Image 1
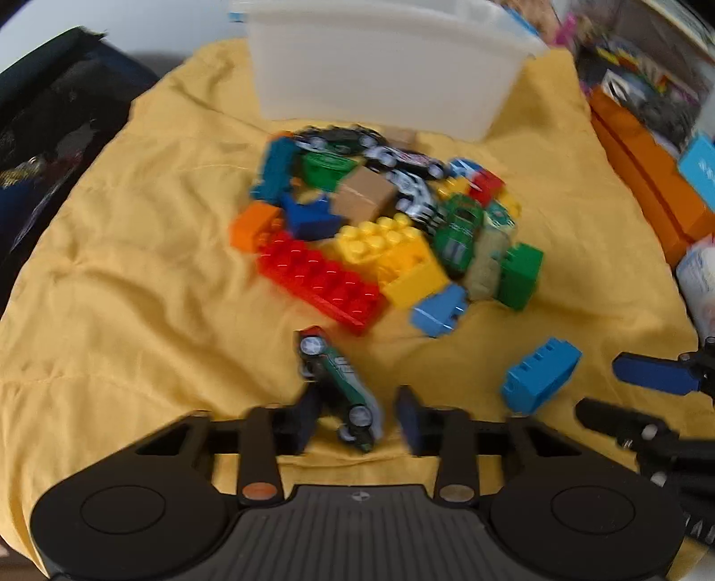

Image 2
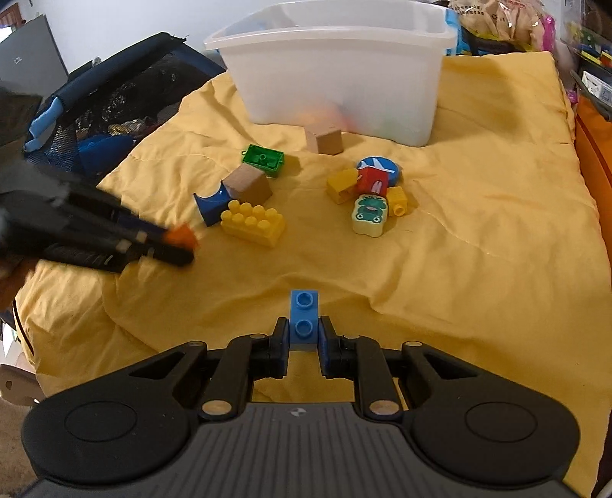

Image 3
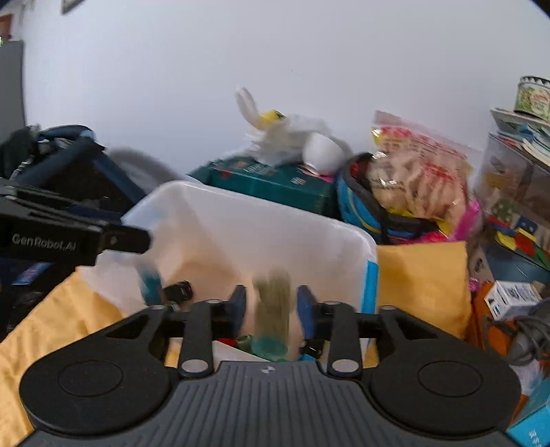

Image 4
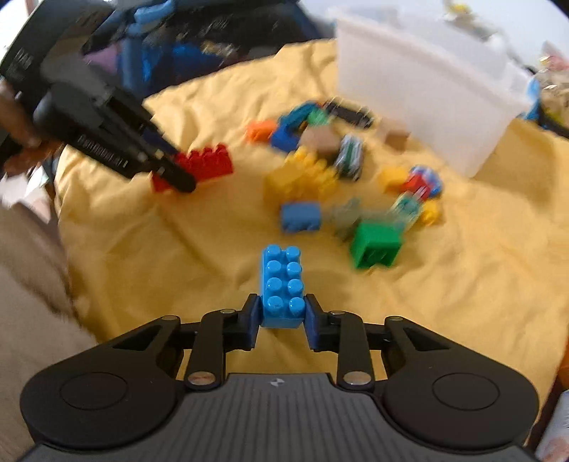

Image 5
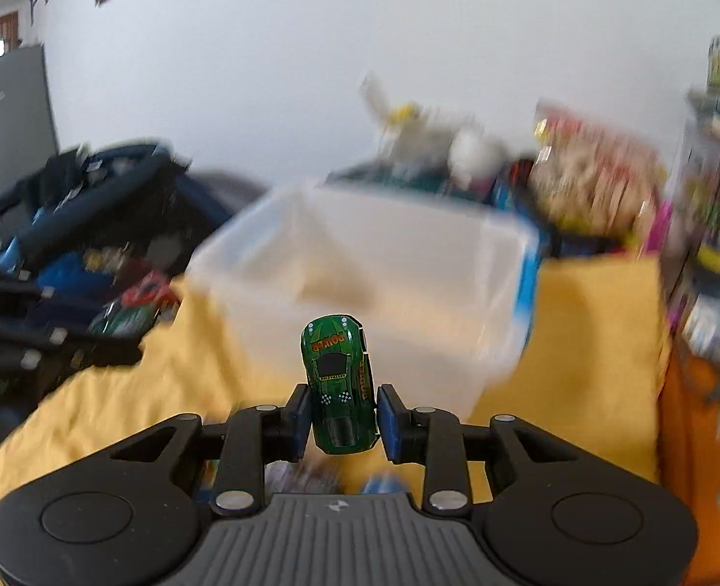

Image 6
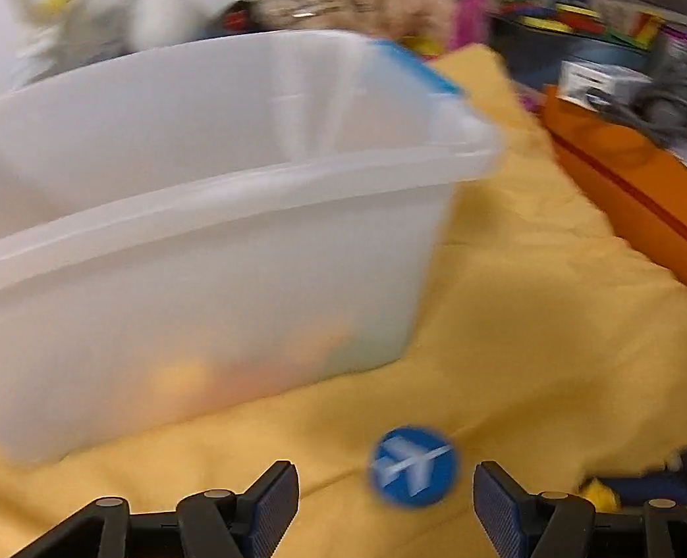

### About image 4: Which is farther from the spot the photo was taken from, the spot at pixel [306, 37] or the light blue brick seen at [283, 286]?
The more distant is the spot at pixel [306, 37].

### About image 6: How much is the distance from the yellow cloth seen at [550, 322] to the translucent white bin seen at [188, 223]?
Just about 22.1cm.

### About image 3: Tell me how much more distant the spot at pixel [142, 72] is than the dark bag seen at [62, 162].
23.8cm farther.

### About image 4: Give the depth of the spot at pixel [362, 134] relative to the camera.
Looks like 28.4cm.

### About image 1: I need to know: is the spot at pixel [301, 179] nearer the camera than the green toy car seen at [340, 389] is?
no

